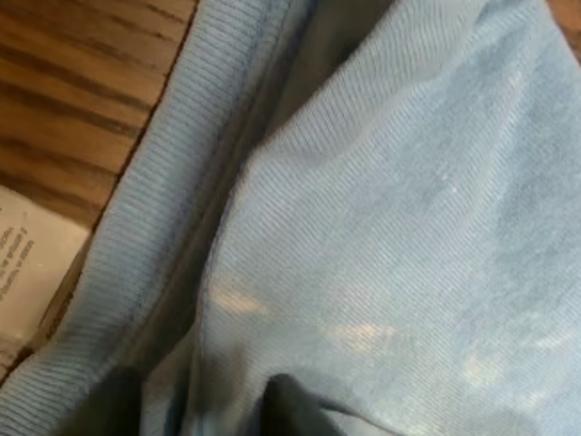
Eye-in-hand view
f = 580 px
**Question:** Distance of the cloth at (403, 232) from the gripper fingertips? Report lengths in cm. Round it. Return JSON.
**Answer:** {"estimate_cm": 5}

**Question:** Looking at this frame, how far are the fingertips from the small tag at (11, 246)? Report lengths in cm. Round it. Return JSON.
**Answer:** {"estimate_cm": 5}

